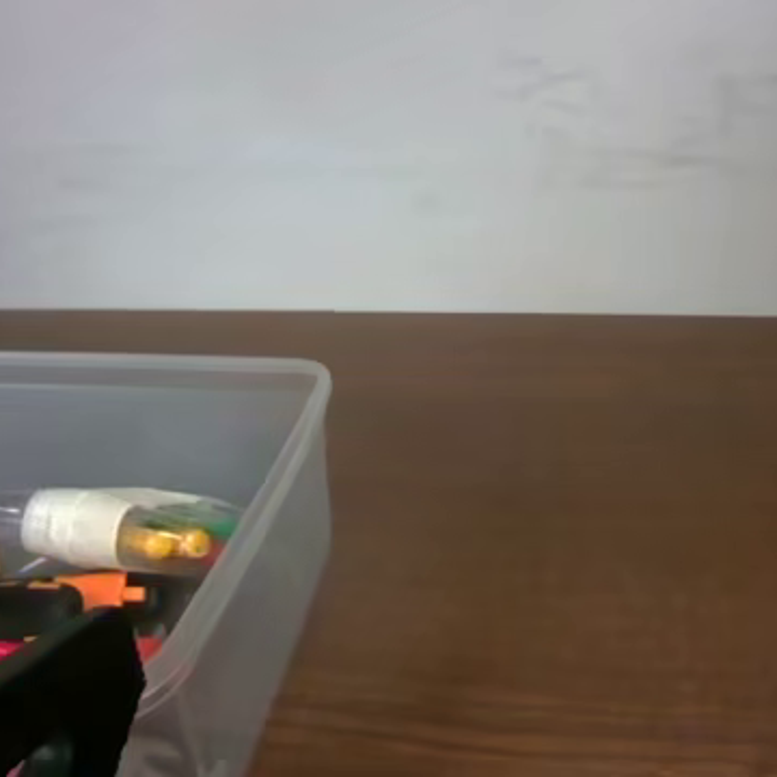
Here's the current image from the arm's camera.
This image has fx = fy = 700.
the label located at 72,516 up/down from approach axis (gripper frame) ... 10.4 cm down
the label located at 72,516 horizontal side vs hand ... left
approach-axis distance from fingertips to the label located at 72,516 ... 17.5 cm
